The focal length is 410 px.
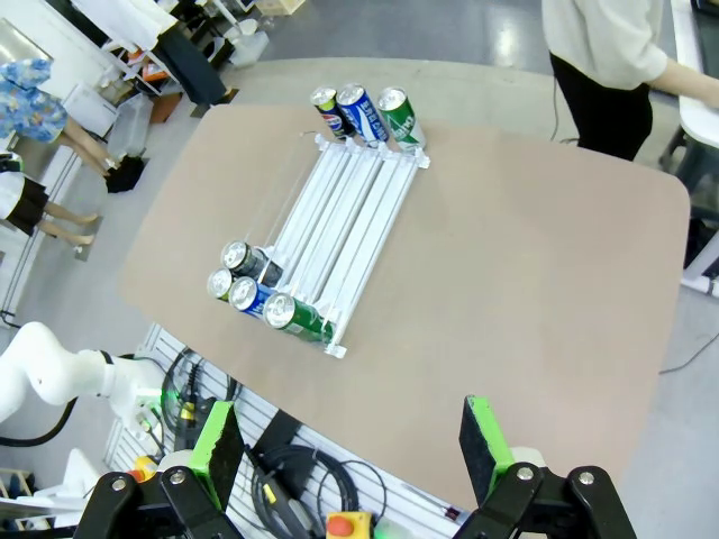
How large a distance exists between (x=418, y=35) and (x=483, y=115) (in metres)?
0.80

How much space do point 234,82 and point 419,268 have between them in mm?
2669

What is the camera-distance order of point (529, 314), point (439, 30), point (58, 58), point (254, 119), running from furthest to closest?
point (58, 58), point (439, 30), point (254, 119), point (529, 314)

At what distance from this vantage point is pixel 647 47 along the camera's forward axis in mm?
470

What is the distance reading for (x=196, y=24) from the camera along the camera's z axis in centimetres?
277.4

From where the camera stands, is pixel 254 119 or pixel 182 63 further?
pixel 182 63

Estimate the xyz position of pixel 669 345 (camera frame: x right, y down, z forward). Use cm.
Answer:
(109.8, 23.7, 115.5)

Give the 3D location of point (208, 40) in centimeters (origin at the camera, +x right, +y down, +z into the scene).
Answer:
(-126.2, -196.3, 280.9)

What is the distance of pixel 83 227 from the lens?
289.4 cm

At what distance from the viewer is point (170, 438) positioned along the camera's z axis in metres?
0.89

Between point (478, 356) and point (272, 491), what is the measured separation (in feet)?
1.58

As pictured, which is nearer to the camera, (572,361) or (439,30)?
(572,361)

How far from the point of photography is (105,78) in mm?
3014

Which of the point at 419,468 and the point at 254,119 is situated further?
the point at 254,119

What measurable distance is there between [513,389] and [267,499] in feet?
1.73

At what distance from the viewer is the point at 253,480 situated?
2.531ft

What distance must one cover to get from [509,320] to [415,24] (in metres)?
2.29

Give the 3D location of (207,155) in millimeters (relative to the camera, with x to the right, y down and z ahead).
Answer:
(-403, -323, 986)

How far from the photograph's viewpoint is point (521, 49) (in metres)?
1.80

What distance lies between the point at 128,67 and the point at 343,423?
3.41 metres

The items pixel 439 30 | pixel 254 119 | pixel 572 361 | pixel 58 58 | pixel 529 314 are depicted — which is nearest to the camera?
pixel 572 361

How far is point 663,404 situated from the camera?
109.8 cm

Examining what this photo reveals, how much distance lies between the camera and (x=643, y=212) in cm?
52.8
